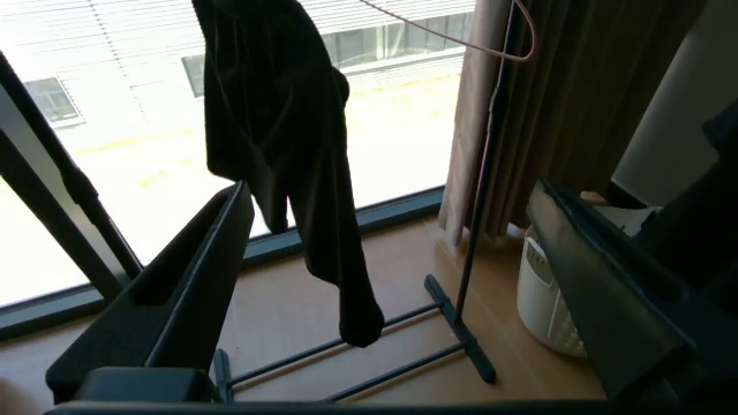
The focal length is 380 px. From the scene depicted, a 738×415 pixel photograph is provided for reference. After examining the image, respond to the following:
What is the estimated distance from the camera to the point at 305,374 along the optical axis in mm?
1152

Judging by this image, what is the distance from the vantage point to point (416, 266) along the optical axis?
1.437 m

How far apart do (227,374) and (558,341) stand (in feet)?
3.370

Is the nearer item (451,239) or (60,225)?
(60,225)

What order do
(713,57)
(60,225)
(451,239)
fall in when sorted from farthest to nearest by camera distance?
1. (451,239)
2. (713,57)
3. (60,225)

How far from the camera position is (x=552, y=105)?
1.082m

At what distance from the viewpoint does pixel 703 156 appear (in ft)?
3.847

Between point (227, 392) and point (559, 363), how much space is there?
3.304ft

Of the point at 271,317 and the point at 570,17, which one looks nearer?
the point at 570,17

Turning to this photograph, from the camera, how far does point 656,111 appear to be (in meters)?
1.259

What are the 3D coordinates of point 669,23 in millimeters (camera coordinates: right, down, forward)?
(834, -505, 1029)

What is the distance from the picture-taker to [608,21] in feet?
3.098

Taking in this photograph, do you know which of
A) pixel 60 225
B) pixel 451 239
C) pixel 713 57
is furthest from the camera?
pixel 451 239

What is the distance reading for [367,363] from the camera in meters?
1.168

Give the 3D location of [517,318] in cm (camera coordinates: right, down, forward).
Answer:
(51.0, 37.8, 126.7)

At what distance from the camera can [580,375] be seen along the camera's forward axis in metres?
1.113

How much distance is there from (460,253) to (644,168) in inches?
28.76

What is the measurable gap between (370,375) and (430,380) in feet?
0.592

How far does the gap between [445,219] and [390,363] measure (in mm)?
626

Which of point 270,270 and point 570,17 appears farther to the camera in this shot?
point 270,270

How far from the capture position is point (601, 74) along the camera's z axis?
3.460 feet

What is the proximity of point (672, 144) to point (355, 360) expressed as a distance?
126.5cm

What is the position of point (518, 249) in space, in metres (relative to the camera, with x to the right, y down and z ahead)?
(0.605, 0.170, 1.496)
